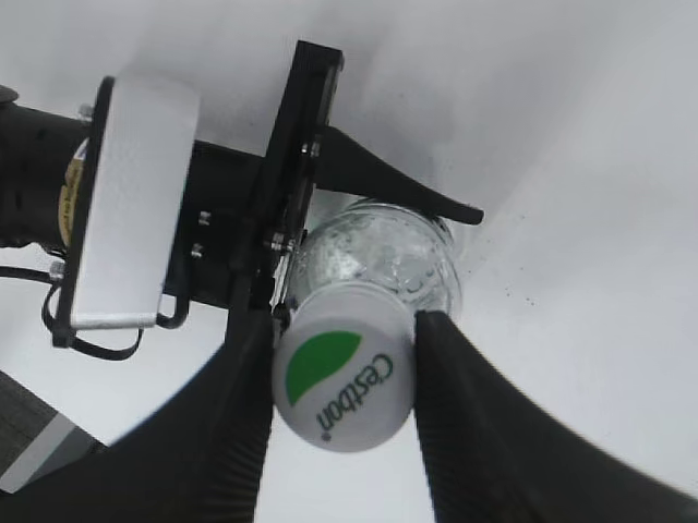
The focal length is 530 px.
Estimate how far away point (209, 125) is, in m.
0.289
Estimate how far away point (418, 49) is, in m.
0.262
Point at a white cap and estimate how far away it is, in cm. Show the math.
Pixel: (343, 380)
Edge pixels: (344, 282), (344, 451)
Apparent span = 451 - 282 = 169 px
True span: about 3.5 cm
Depth = focal length * true span / apparent span = 530 * 3.5 / 169 = 11.0 cm
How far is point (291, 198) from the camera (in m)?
0.215
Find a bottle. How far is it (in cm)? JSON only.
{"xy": [374, 266], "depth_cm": 17.7}
